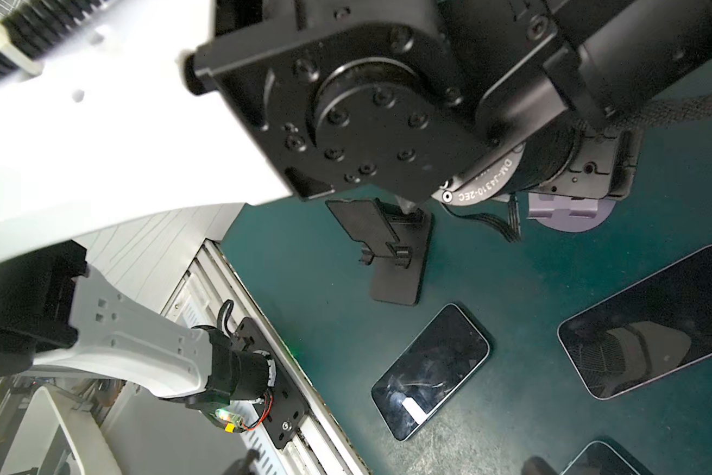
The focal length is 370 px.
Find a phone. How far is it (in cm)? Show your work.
Location: (446, 353)
Edges: (383, 418), (473, 324)
Size in the image = √((473 − 383)² + (418 − 324)²) = 130 px
Real size ≈ 14.7 cm
Depth = focal length × real size ÷ size in the image = 370 × 14.7 ÷ 130 = 41.8 cm
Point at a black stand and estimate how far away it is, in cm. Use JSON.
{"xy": [370, 219], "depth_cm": 38.7}
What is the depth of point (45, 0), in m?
0.107
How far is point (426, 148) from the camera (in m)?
0.113
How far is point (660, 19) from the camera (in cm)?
11.0
